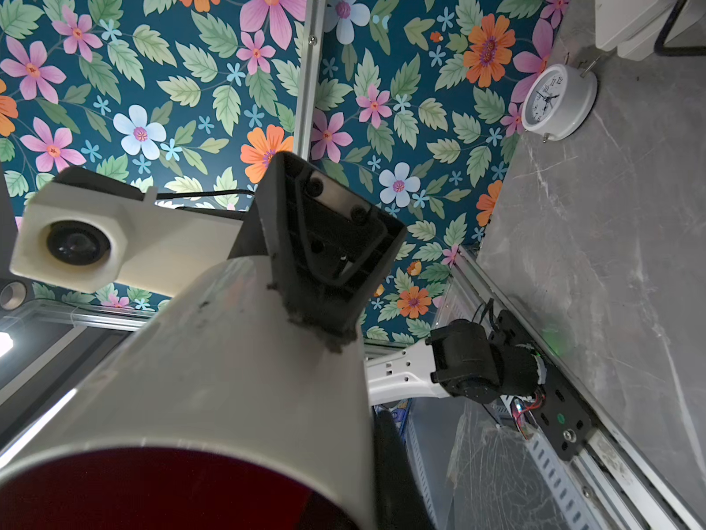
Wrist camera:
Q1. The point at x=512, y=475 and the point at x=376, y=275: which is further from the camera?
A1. The point at x=512, y=475.

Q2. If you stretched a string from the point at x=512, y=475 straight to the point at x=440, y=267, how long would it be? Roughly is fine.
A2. 16 inches.

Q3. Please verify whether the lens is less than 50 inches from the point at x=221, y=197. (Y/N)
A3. Y.

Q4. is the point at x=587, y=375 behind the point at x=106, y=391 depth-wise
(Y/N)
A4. Y.

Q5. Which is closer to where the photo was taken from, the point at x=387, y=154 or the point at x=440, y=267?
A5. The point at x=387, y=154.

